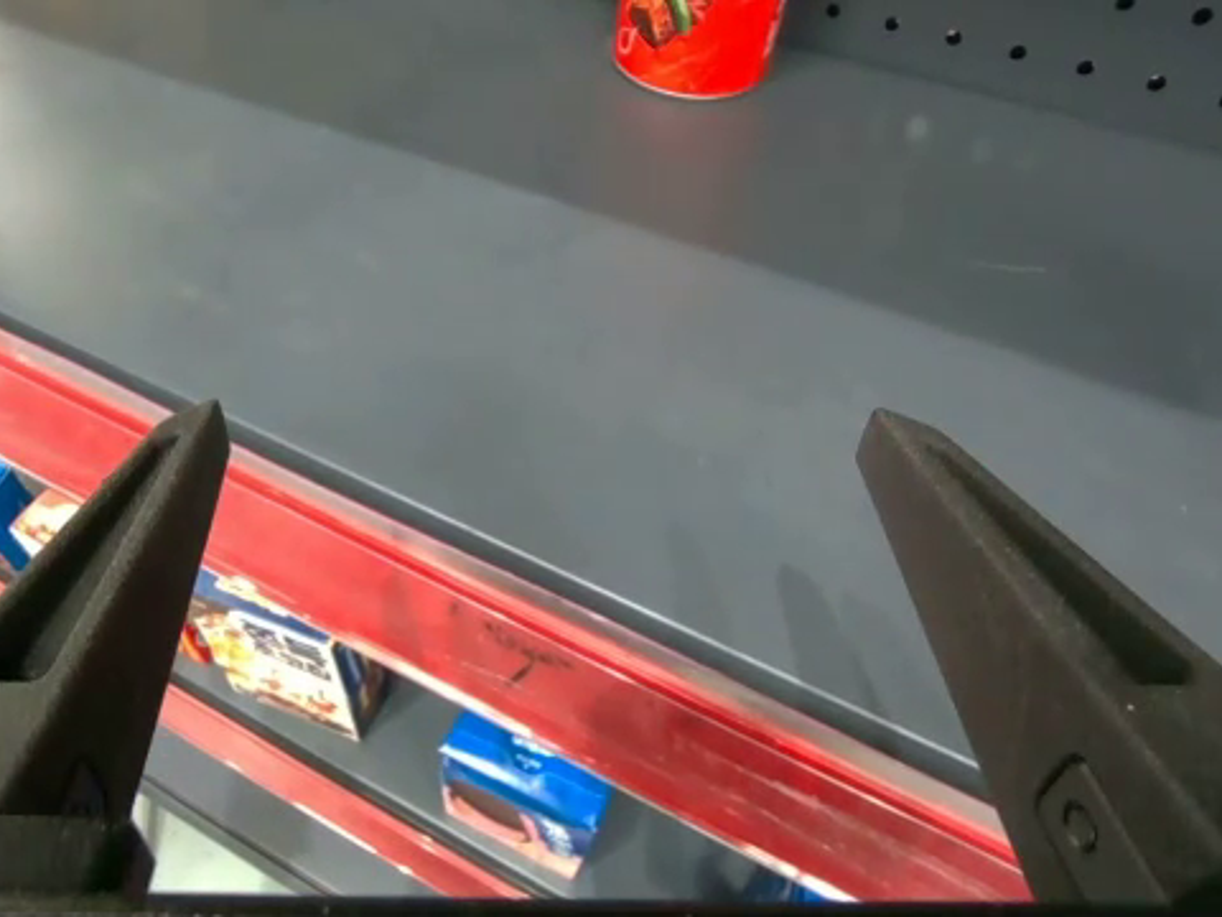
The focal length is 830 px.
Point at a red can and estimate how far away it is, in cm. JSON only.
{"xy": [693, 42], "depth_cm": 35.5}
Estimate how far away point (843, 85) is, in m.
0.364
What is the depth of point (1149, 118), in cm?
34.7
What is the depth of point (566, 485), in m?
0.230
